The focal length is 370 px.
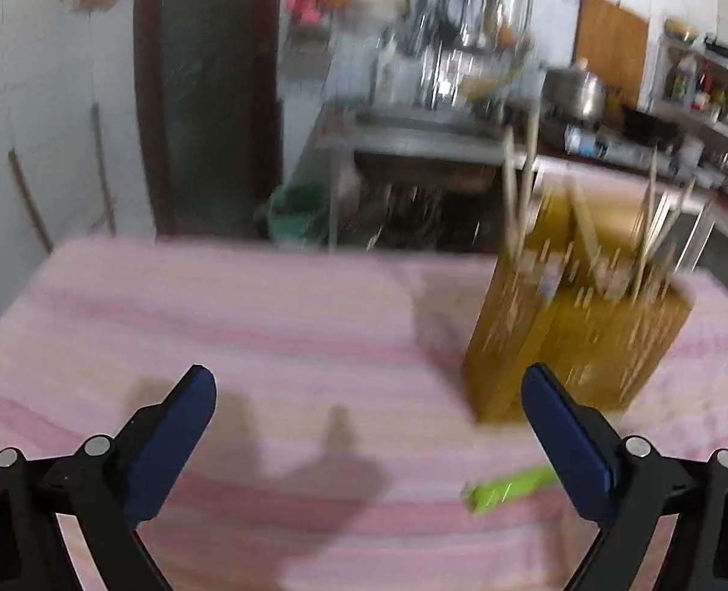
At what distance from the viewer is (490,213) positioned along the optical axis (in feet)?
4.069

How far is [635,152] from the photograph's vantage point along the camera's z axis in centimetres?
95.1

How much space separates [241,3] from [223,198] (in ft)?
2.776

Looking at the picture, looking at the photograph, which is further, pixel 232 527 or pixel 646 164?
pixel 646 164

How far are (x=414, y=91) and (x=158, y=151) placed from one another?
3.630 feet

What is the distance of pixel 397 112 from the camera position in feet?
3.811

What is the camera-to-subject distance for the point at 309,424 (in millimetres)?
260

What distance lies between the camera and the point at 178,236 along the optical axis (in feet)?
5.392

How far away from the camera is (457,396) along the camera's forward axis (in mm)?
289

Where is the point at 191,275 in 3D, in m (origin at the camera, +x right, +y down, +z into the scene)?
(-0.185, -0.019, 0.372)

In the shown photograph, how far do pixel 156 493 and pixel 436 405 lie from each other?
240 mm

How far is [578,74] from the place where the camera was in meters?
0.899

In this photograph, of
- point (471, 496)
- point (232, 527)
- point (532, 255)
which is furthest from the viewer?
point (532, 255)

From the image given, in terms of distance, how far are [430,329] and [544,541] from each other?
21.6 cm

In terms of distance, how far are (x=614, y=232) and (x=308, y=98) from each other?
131.5 cm

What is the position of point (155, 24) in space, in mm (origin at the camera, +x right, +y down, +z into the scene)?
(-836, -1048, 1015)

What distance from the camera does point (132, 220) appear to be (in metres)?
1.543

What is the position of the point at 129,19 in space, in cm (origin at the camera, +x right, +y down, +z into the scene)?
(-95.7, -108.0, 96.9)

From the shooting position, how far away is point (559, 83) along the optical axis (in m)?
0.951

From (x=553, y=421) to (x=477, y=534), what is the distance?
0.542 ft

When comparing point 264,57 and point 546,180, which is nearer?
point 546,180

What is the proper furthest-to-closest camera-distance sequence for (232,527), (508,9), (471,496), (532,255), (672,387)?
(508,9) → (672,387) → (532,255) → (471,496) → (232,527)
